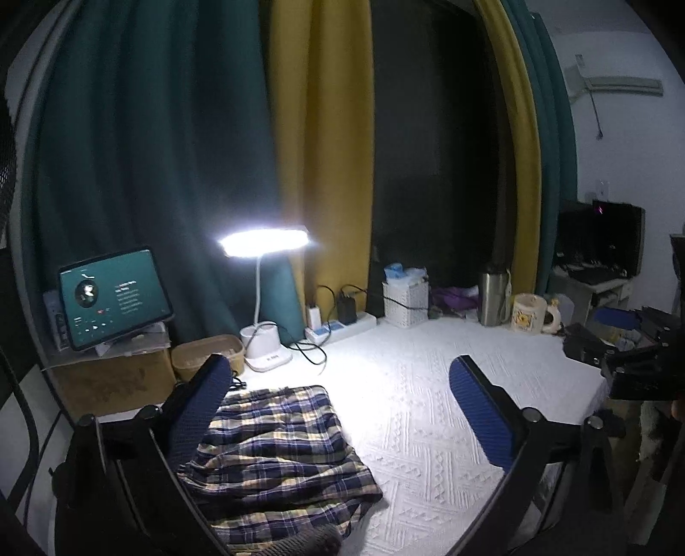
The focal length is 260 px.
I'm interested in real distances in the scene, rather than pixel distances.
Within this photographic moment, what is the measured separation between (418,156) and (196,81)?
68.0cm

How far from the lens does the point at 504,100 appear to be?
680 mm

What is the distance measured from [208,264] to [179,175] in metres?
0.20

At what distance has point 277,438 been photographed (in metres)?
0.30

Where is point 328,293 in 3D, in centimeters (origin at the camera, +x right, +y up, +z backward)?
(-3.2, -2.9, -68.9)

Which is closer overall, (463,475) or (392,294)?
(463,475)

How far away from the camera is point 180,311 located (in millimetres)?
522

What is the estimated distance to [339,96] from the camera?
49.3cm

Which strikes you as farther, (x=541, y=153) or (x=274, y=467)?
(x=541, y=153)

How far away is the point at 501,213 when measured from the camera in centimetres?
84.3

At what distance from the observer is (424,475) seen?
0.873 ft

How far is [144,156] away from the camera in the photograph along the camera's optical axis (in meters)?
0.38

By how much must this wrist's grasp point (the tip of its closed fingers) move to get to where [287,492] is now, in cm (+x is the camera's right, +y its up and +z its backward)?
(-6.1, -20.5, -9.4)

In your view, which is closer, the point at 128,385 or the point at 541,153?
the point at 128,385

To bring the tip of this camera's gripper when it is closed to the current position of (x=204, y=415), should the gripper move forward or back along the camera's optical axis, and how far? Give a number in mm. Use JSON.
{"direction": "back", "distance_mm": 53}

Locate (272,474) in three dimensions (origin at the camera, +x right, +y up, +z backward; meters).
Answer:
(-0.082, -0.231, -0.247)

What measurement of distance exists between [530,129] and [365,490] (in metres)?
1.11

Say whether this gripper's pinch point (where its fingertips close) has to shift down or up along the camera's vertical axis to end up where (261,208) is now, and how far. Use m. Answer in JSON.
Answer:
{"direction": "up", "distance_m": 0.174}

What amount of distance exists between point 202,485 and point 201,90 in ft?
2.17

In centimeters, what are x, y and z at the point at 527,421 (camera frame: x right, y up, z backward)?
(5.9, -4.4, -5.8)

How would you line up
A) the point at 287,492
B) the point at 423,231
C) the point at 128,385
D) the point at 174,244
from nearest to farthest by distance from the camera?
the point at 287,492, the point at 128,385, the point at 174,244, the point at 423,231

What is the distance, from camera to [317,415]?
36.2 centimetres

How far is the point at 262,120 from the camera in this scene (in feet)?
1.35

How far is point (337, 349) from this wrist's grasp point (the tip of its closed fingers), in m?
0.50

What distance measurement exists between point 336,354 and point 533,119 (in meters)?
1.04

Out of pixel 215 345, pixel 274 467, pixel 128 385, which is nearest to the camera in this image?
pixel 274 467

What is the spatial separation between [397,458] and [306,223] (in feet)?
1.70
